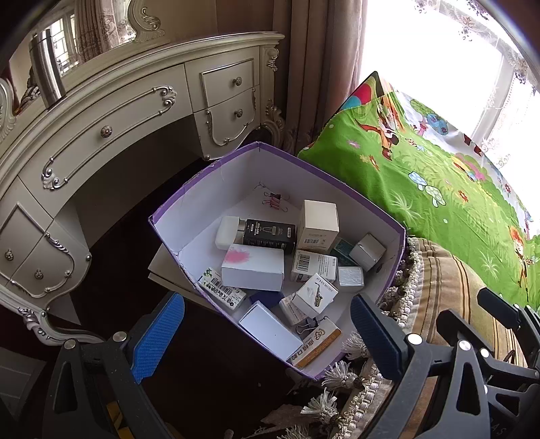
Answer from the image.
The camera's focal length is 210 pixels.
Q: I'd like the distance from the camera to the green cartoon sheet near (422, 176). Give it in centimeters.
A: 34 cm.
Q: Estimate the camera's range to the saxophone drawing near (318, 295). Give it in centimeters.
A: 24 cm.
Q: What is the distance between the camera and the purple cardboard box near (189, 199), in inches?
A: 12 in.
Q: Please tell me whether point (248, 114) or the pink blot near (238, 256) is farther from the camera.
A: Point (248, 114).
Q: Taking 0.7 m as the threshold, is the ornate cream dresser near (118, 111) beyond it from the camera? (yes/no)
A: No.
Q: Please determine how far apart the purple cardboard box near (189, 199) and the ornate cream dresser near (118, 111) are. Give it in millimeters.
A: 283 mm.
